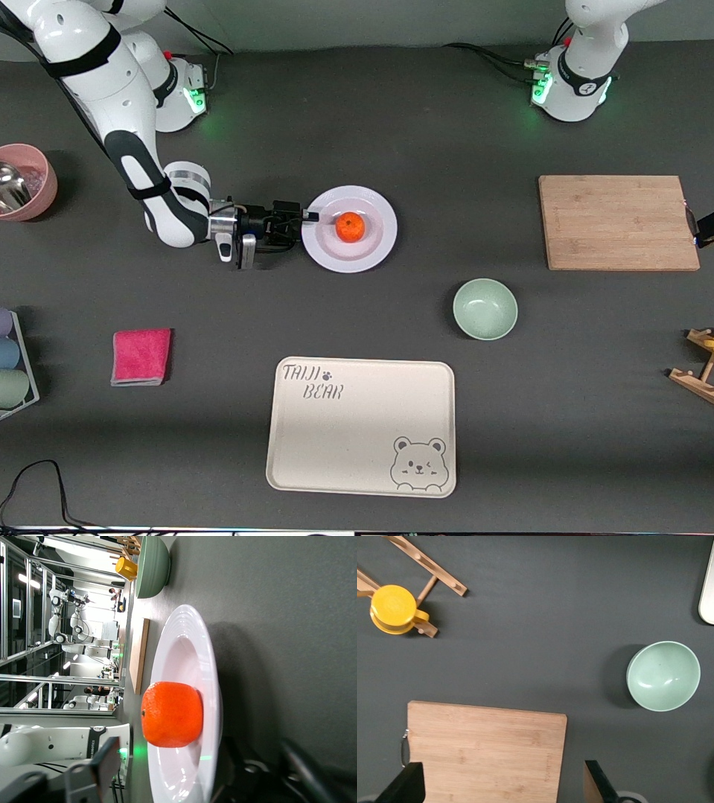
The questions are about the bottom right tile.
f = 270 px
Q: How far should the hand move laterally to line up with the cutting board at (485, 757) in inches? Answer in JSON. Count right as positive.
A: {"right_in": -2.7}
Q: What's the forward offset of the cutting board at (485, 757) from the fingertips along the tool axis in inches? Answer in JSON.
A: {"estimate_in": 15.9}
